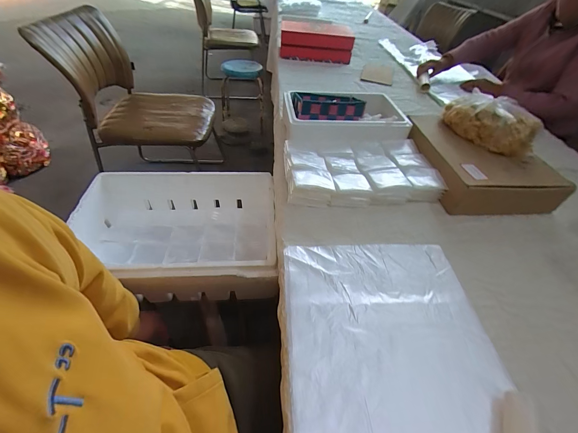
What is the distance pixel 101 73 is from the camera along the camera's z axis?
3.674 feet

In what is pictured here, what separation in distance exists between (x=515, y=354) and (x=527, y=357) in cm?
1.5

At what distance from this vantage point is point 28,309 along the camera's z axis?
169 mm

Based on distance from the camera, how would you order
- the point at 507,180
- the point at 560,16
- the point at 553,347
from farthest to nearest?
the point at 560,16 > the point at 507,180 > the point at 553,347

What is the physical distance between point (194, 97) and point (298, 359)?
1.255 m

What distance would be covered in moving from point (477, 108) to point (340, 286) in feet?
1.760

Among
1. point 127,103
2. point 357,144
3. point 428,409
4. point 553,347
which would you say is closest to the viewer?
point 428,409

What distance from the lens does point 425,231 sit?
55.1 centimetres

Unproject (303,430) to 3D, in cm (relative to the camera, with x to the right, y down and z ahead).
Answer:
(1.8, 25.5, 32.6)

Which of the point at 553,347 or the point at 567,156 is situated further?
the point at 567,156

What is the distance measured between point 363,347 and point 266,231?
414mm

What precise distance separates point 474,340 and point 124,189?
84.6 cm

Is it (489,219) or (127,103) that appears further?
(127,103)

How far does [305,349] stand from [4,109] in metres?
1.745

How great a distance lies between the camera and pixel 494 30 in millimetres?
1056

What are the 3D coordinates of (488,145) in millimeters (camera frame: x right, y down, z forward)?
(461, -164, 634)

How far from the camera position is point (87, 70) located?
1050mm

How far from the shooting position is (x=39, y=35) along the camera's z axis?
86.5 cm

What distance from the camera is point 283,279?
18.51 inches

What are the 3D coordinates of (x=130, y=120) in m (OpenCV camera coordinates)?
(-0.640, -0.387, 1.107)

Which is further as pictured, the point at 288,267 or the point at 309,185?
the point at 309,185

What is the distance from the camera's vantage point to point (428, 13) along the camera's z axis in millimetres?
2016

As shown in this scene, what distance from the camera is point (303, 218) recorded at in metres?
0.573
